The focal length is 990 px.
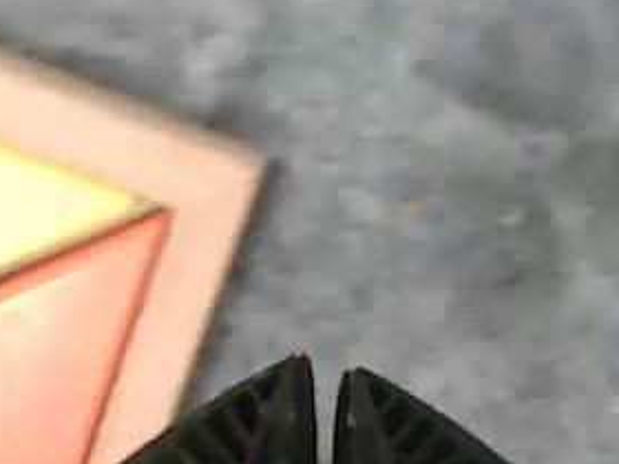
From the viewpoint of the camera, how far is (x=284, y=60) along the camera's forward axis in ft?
0.48

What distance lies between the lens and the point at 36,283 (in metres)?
0.15

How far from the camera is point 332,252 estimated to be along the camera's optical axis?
0.15 metres

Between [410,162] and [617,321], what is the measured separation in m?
0.04

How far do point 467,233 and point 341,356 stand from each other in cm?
2.8

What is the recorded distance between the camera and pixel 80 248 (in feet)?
0.48

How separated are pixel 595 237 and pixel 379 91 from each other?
4.0 cm

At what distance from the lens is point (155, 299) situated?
148mm

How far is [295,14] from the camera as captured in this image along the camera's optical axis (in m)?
0.14

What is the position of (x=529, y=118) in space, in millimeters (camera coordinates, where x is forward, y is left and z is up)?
(144, -32, 17)

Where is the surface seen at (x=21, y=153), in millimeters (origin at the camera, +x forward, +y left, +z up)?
(144, 40, 11)

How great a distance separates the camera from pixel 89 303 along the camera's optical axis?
14.9 centimetres

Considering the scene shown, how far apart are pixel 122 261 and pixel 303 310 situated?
1.13 inches

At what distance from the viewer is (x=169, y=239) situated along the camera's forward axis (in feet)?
0.48

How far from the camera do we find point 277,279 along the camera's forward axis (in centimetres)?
15.5

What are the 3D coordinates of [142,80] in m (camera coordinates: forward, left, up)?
(0.147, 0.024, 0.022)

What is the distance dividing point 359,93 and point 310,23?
0.040ft
